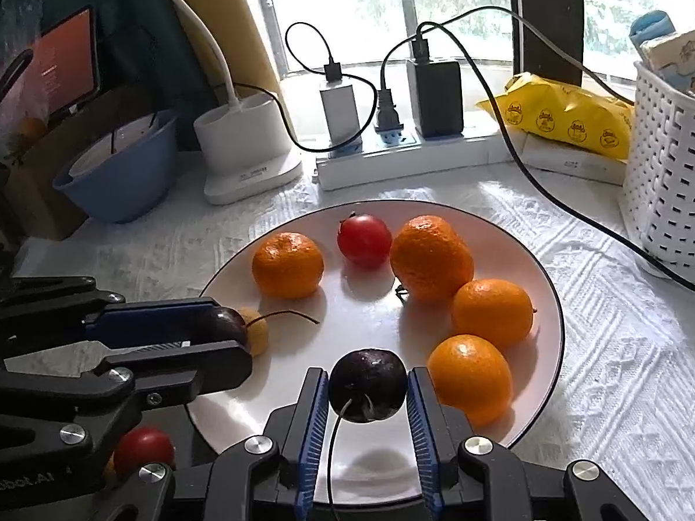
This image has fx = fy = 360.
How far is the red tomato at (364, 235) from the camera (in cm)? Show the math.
Actual size ≈ 3.2 cm
Opposite edges: (357, 269), (369, 214)
Size in pixels = sqrt((369 - 357)^2 + (269 - 214)^2) = 56 px
Distance = focal length * actual size / size in pixels = 360 * 3.2 / 56 = 20.6 cm
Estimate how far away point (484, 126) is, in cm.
29.0
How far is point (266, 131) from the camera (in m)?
0.323
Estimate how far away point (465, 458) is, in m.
0.075
